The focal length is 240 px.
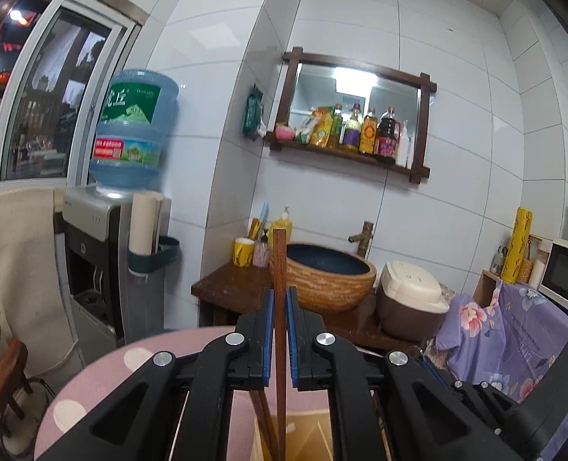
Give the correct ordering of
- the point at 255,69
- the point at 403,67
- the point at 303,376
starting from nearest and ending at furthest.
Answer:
the point at 303,376, the point at 255,69, the point at 403,67

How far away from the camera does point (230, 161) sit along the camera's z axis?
2.602 feet

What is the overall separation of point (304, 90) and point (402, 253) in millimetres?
916

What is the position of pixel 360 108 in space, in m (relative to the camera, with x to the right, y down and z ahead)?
(0.333, -0.534, 0.883)

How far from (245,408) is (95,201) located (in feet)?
2.068

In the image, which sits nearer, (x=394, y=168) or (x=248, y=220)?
(x=394, y=168)

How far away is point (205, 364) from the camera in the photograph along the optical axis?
63mm

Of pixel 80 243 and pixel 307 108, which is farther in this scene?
pixel 307 108

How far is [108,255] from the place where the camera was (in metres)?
0.509

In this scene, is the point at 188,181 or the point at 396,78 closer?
the point at 188,181

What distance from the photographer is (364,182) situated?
39.07 inches

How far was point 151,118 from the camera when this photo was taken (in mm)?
561

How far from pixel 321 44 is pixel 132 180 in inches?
43.35

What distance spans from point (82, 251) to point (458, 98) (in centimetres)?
174.1

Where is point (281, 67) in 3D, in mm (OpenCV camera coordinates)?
(-11, -829, 983)

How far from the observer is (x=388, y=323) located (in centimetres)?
60.0

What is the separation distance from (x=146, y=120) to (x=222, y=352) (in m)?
0.717

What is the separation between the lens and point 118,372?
282 mm

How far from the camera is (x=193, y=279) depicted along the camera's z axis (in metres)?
0.780

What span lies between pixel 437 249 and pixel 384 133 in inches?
23.85

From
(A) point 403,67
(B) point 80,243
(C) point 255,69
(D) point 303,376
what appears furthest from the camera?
(A) point 403,67

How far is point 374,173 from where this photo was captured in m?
0.977

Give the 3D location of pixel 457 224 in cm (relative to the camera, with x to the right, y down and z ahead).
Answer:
(84.8, -3.2, 91.5)
